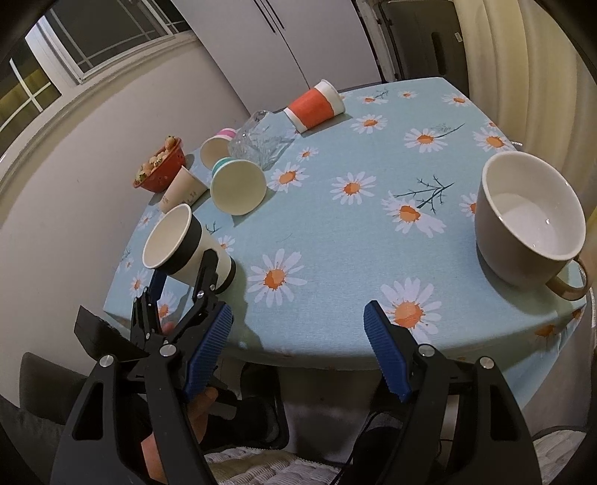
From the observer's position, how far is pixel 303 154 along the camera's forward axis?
13.07 inches

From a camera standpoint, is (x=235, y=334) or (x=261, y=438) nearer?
(x=235, y=334)

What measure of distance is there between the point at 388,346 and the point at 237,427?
0.466 metres

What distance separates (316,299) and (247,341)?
0.079 metres

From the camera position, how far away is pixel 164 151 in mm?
566

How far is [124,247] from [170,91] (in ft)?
2.812

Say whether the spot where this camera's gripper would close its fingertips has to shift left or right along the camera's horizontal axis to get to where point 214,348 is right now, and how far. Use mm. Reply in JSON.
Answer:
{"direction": "left", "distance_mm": 37}

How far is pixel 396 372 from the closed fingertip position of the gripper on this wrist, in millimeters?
70

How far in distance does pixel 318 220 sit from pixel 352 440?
20.98 inches

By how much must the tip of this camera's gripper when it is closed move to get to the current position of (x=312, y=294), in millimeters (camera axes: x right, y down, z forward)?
(14, 6, 75)

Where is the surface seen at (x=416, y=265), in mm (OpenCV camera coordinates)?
(102, 15, 175)

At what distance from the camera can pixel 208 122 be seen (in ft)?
3.836

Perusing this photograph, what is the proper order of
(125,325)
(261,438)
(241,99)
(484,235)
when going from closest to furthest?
(484,235), (125,325), (261,438), (241,99)

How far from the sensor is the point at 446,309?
0.475ft

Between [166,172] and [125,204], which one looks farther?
[125,204]

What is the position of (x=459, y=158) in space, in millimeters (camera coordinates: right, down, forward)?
(196, -107, 208)

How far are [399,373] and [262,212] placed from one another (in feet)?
0.847

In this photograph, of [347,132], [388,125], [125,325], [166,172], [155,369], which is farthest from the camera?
[166,172]

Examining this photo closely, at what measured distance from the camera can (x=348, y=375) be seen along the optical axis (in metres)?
0.503

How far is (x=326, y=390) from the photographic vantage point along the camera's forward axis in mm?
501

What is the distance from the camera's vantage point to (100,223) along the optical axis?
23.20 inches

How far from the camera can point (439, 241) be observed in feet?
0.575

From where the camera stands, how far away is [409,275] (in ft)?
0.569

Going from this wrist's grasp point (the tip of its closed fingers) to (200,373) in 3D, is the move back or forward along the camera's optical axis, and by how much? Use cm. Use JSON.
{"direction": "back", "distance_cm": 5.6}

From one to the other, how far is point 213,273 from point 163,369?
14.1 centimetres

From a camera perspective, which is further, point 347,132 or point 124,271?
point 124,271

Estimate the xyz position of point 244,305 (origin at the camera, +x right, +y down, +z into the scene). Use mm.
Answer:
(-53, 60, 229)
